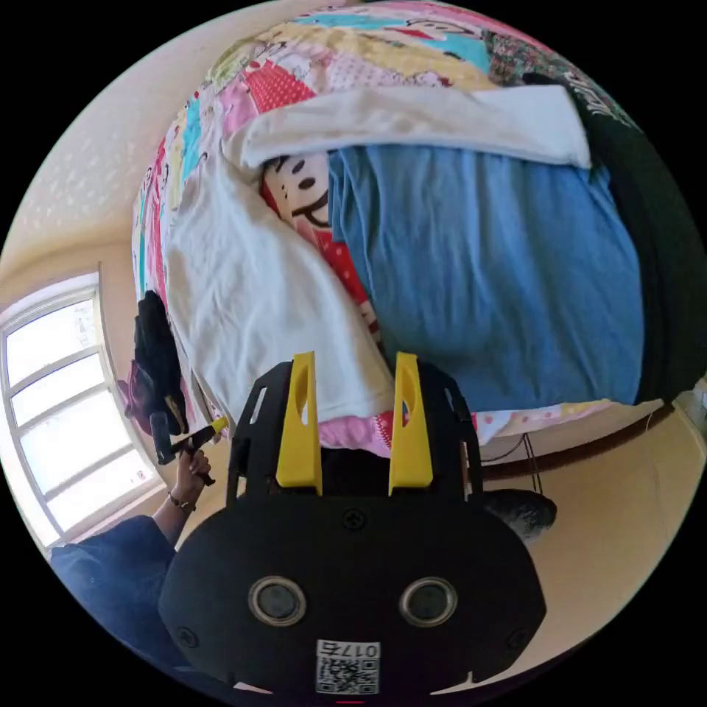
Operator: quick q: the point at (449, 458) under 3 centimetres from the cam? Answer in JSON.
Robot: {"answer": false}
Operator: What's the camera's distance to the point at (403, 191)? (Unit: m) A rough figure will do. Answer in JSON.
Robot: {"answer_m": 0.15}
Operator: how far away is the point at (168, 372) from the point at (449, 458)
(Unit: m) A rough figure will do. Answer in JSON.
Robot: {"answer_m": 0.79}
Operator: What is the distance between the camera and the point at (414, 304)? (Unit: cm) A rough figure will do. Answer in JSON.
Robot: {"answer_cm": 17}
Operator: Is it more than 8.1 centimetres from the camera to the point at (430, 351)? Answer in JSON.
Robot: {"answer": true}
